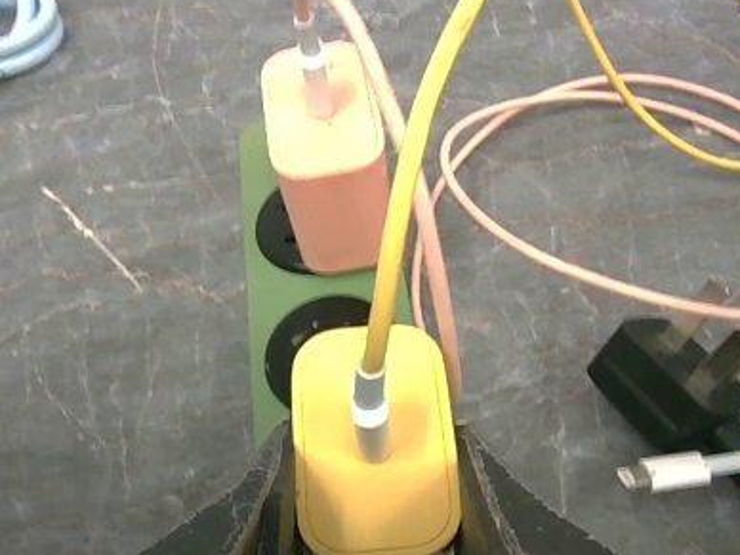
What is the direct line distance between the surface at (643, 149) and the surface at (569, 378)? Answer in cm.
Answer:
roughly 9.4 centimetres
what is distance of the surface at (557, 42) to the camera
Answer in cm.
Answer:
roughly 29.5 centimetres
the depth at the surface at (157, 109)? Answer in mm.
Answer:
roughly 301 millimetres
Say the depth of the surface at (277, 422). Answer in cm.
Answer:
roughly 19.0 centimetres
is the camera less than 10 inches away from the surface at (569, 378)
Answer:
yes
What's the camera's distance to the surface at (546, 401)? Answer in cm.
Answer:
roughly 21.4 centimetres
